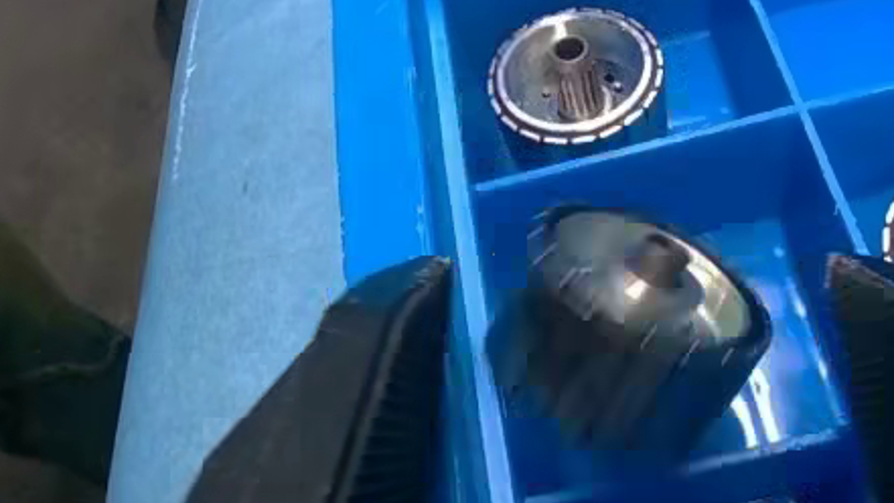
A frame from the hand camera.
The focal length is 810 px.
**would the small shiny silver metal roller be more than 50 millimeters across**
no

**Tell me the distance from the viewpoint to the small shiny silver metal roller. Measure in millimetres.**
around 90 millimeters

